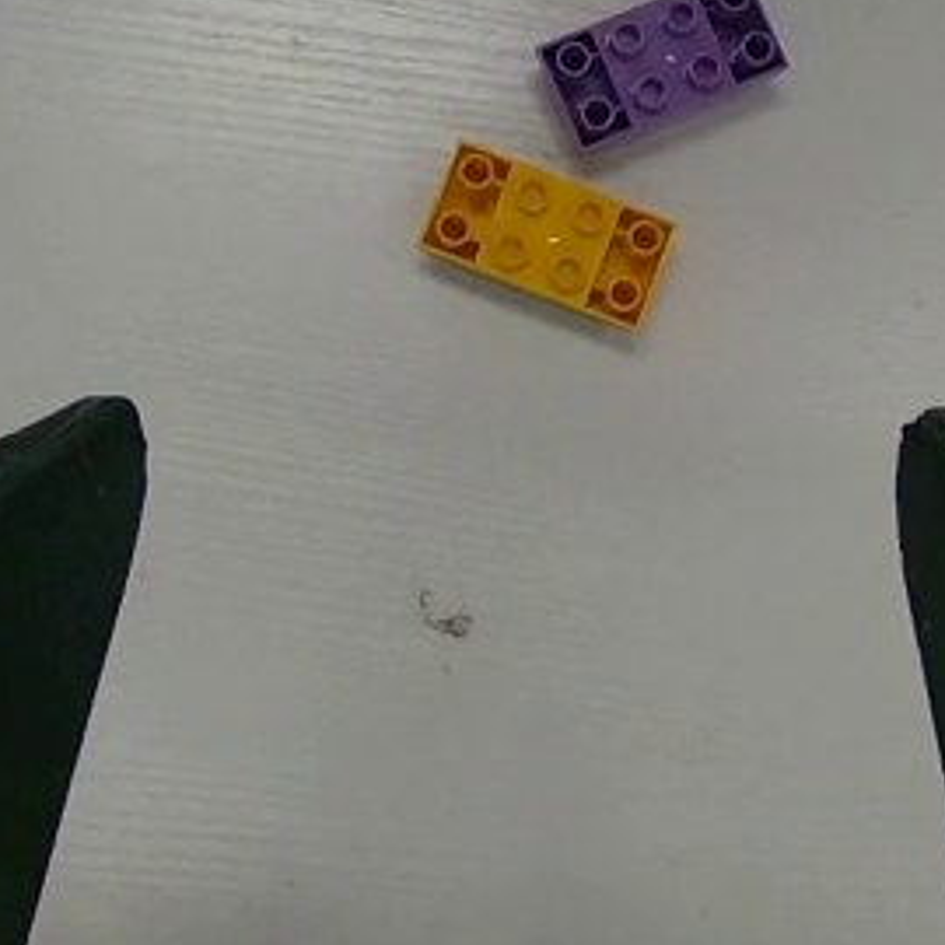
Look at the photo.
Prompt: Is the purple brick seen at (670, 57) less than 2 centimetres wide?
Response: no

Prompt: which way must the purple brick seen at (670, 57) travel sideways to end up centred in the photo?
Response: left

Prompt: Image-space vertical direction needed to move the purple brick seen at (670, 57) onto the orange brick seen at (551, 232): up or down?
Response: down

Prompt: The orange brick seen at (551, 232) narrower than 7 centimetres?
Response: yes

